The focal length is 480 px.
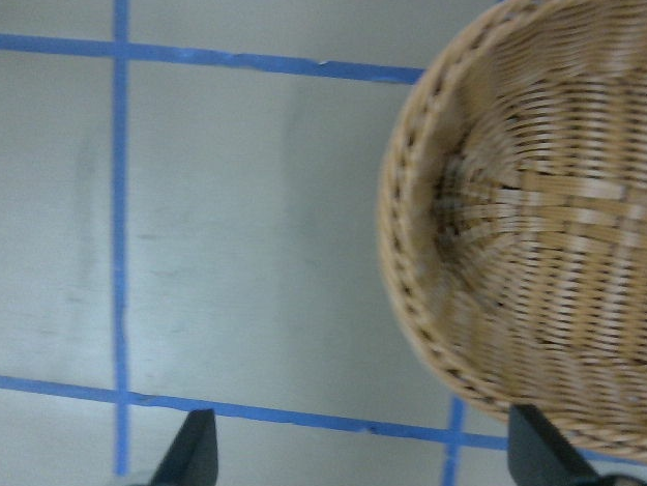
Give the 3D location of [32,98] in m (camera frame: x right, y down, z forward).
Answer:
(-0.190, -0.094, 0.313)

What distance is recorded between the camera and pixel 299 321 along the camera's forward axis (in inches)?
12.84

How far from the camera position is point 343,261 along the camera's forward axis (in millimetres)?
317

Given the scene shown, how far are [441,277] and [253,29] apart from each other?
0.636 ft

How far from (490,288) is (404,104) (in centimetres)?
12.9

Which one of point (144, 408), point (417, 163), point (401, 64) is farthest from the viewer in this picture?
point (144, 408)

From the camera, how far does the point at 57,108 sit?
0.31 m

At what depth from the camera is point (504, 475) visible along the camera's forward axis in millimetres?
336

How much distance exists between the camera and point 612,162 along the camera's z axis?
29.2cm

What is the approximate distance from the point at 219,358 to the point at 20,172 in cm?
18.3

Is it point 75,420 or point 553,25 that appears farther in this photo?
point 75,420

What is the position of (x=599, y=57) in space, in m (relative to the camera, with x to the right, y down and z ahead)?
(0.157, -0.105, 0.272)

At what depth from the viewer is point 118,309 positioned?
1.093 ft

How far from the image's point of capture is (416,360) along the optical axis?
32.5 cm

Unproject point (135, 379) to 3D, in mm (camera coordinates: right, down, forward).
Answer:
(-134, 97, 341)

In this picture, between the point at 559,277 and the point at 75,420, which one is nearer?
the point at 559,277

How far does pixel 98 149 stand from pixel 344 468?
27.6 cm

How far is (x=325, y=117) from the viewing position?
304mm

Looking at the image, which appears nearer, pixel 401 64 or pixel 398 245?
pixel 398 245

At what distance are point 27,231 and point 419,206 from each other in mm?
263

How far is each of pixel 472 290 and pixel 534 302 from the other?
39 mm

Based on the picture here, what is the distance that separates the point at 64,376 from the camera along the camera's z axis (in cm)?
34.5

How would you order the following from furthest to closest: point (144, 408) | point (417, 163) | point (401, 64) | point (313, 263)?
point (144, 408) > point (313, 263) > point (401, 64) > point (417, 163)
